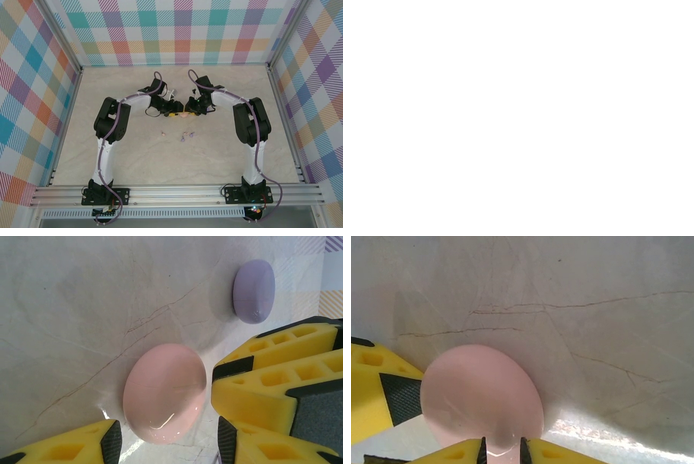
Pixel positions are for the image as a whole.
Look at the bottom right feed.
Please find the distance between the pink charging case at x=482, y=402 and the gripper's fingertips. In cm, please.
1.8 cm.
